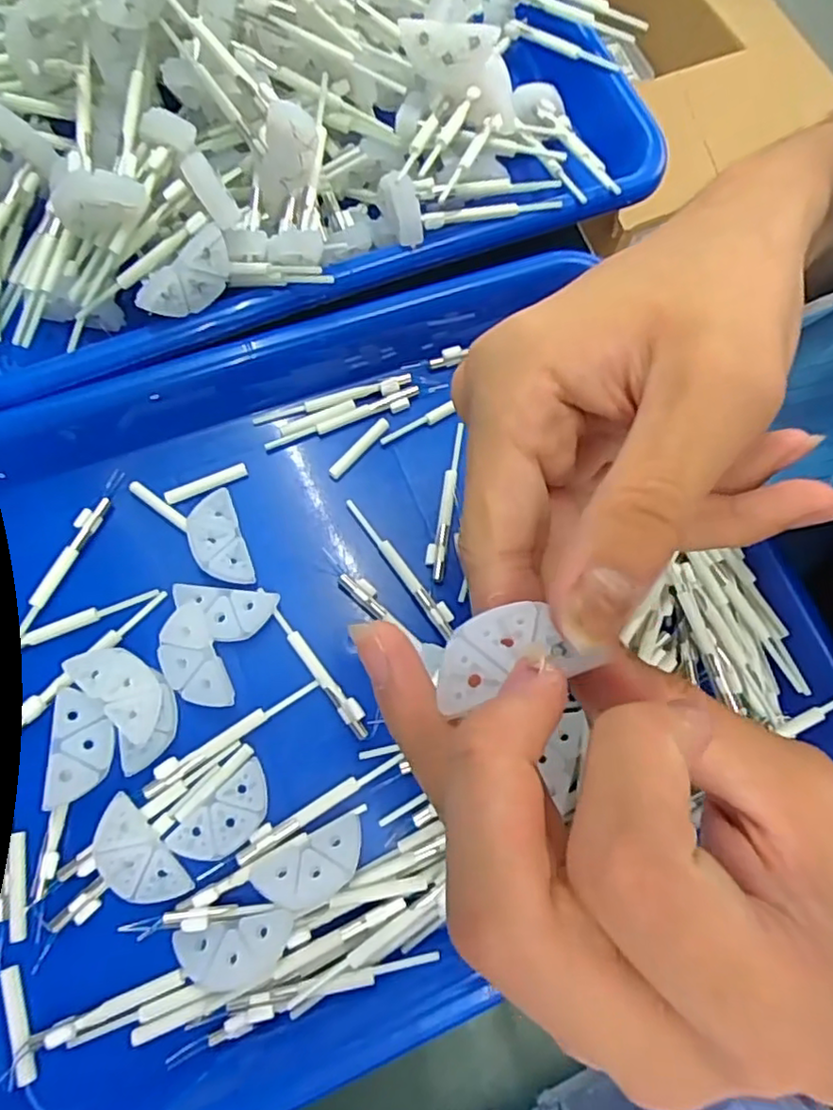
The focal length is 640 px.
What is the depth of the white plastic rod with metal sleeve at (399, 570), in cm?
25.5
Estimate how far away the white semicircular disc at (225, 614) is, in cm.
24.3
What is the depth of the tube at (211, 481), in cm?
26.1
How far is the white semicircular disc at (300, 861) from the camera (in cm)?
21.8
